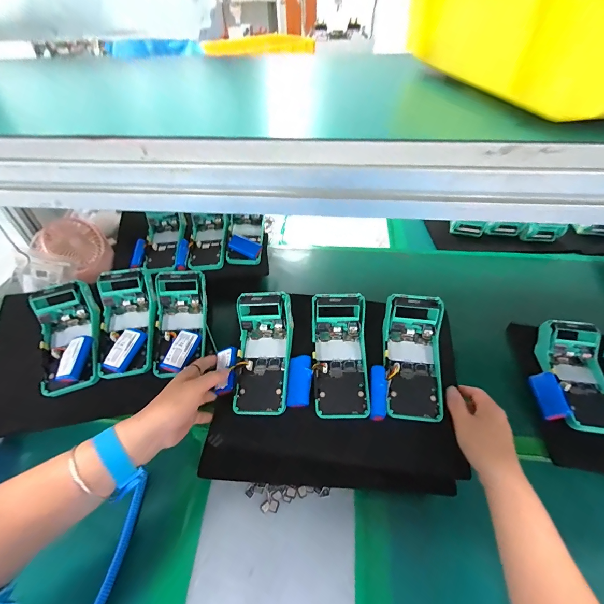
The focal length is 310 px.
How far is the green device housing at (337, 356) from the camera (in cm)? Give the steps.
Edge pixels: (337, 294), (342, 418)
Physical size ≈ 18.1 cm
Size in the image = √((342 − 337)² + (418 − 294)²) = 124 px
Depth = focal length × physical size / size in the image = 310 × 18.1 / 124 = 45.2 cm
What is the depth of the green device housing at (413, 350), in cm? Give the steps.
Edge pixels: (414, 295), (413, 420)
Physical size ≈ 17.9 cm
Size in the image = √((414 − 413)² + (420 − 295)²) = 125 px
Depth = focal length × physical size / size in the image = 310 × 17.9 / 125 = 44.4 cm
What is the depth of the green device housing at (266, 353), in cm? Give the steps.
Edge pixels: (266, 292), (261, 415)
Physical size ≈ 18.2 cm
Size in the image = √((266 − 261)² + (415 − 292)²) = 123 px
Depth = focal length × physical size / size in the image = 310 × 18.2 / 123 = 45.9 cm
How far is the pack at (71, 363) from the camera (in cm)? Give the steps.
Edge pixels: (83, 335), (64, 383)
Physical size ≈ 7.5 cm
Size in the image = √((83 − 64)² + (383 − 335)²) = 52 px
Depth = focal length × physical size / size in the image = 310 × 7.5 / 52 = 44.7 cm
